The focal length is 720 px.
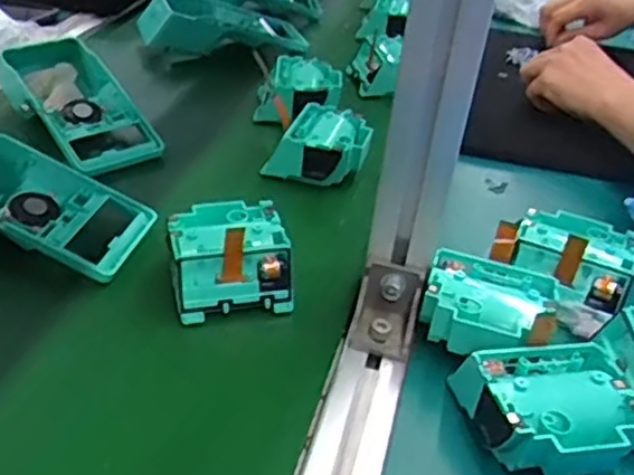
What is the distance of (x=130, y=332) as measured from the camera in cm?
45.4

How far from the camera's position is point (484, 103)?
0.726m

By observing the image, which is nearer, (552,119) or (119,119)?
(119,119)

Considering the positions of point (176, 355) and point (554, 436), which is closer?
point (554, 436)

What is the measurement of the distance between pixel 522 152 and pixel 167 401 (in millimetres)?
405

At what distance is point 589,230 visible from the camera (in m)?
0.503

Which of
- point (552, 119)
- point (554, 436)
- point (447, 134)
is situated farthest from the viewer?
point (552, 119)

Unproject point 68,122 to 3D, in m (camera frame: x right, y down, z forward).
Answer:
(-0.218, -0.101, 0.618)

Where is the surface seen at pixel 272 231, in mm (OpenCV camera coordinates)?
(-30, -4, 472)

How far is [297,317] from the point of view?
1.524 ft

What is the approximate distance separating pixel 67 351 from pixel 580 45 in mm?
522

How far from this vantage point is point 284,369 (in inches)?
17.98

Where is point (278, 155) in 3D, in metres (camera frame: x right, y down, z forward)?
(-0.032, -0.068, 0.596)

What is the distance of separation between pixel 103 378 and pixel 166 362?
42 mm

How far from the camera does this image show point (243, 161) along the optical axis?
639 mm

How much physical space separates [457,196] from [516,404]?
0.268 m

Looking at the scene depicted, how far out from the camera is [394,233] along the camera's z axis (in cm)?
44.4

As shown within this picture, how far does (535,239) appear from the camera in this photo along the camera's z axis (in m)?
0.489

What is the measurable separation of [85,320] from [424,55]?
267 millimetres

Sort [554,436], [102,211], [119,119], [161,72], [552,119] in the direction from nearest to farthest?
[554,436] → [102,211] → [119,119] → [552,119] → [161,72]

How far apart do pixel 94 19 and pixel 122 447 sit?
59.3cm

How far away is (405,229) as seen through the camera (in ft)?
1.462

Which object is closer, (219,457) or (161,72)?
(219,457)
